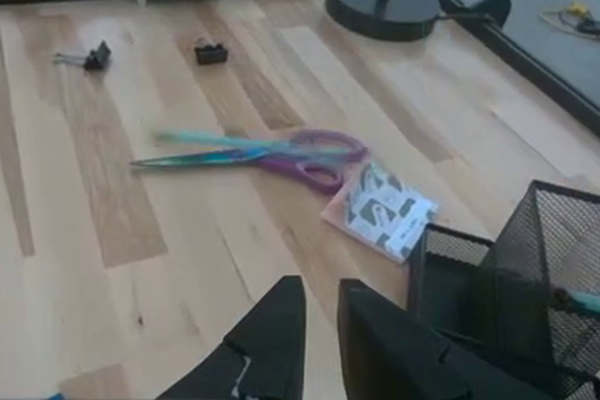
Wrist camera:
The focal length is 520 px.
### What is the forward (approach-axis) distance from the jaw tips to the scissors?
364 millimetres

